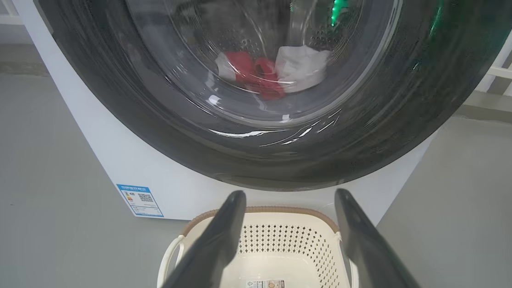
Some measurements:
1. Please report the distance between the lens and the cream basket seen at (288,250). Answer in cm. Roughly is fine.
about 49 cm
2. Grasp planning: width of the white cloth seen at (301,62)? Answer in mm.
about 86 mm
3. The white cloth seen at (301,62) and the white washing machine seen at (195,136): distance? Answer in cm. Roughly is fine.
about 21 cm
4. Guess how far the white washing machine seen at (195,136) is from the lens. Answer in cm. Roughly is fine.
about 32 cm
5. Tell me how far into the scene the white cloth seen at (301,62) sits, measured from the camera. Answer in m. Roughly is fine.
about 0.37 m
